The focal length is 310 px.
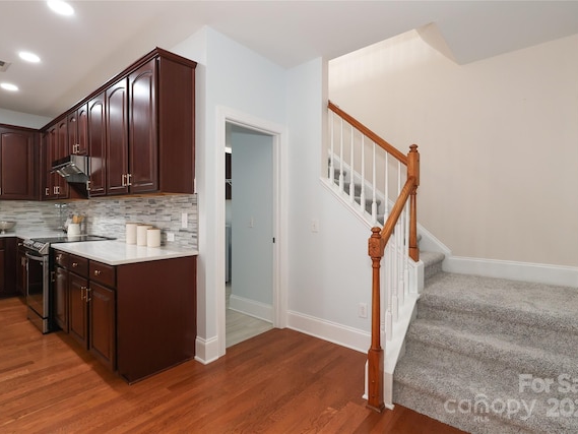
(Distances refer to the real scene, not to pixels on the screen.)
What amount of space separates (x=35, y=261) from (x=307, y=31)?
3.53m

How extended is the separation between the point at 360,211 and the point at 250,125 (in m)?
1.29

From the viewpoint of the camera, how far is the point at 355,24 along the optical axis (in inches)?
98.2

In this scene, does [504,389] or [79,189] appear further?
[79,189]

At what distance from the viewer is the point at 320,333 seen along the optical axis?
3031 millimetres

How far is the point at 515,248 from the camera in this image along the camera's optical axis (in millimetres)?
2947

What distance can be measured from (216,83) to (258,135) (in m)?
0.91

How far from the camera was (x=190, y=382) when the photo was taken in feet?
7.40

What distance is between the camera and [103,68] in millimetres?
3460

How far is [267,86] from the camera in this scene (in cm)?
309

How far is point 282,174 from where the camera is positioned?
3.24 meters

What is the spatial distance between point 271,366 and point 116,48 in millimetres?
3230

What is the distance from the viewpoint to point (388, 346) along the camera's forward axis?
82.0 inches

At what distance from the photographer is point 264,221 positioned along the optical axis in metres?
3.50

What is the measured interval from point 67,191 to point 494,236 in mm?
5110

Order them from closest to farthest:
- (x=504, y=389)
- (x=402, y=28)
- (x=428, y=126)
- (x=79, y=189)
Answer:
(x=504, y=389)
(x=402, y=28)
(x=428, y=126)
(x=79, y=189)

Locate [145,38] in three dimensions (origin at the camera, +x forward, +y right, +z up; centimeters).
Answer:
(280, -127, 159)

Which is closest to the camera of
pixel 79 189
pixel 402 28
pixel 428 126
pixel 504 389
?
pixel 504 389

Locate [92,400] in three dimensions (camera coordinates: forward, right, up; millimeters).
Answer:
(2054, -1266, -1191)

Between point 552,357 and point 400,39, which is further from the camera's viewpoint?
point 400,39

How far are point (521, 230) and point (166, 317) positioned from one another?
10.8ft

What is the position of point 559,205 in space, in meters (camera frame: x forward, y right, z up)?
(2.71, 2.43, 0.10)

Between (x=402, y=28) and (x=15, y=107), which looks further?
(x=15, y=107)
